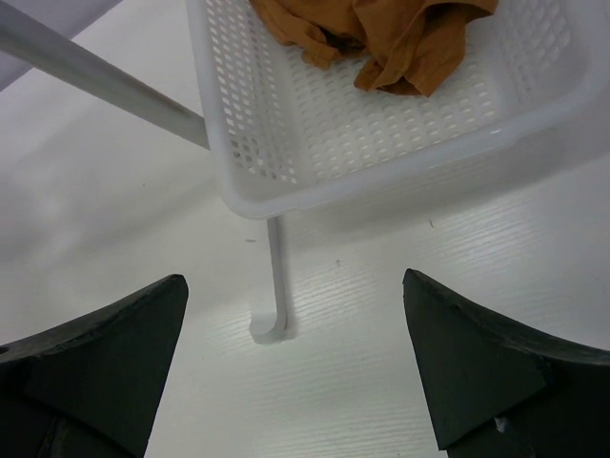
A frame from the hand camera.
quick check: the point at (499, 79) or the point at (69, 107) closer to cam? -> It looks like the point at (499, 79) is nearer.
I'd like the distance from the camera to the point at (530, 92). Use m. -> Its depth is about 0.292 m.
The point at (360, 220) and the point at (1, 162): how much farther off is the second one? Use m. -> It's 0.227 m deeper.
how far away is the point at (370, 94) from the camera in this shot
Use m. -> About 0.369 m from the camera.
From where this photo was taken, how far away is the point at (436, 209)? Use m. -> Its depth is about 0.334 m.
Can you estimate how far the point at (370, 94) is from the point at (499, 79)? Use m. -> Best guess: 0.115 m.
